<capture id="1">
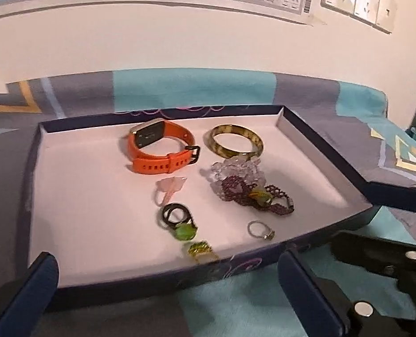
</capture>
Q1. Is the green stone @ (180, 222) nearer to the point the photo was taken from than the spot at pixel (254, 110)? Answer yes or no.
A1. yes

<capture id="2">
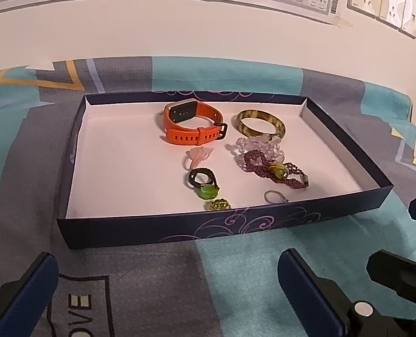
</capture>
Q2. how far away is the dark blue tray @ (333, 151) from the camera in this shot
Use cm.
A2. 31.8 cm

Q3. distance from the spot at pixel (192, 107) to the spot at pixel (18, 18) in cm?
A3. 28.4 cm

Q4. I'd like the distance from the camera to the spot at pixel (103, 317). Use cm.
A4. 13.5 cm

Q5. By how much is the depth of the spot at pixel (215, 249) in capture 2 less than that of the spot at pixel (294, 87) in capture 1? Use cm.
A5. 25.6 cm

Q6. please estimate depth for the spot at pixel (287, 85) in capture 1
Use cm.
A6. 43.7 cm

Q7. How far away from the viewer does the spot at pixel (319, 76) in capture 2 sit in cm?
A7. 44.9 cm

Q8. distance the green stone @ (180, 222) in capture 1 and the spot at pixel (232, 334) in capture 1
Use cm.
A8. 9.1 cm

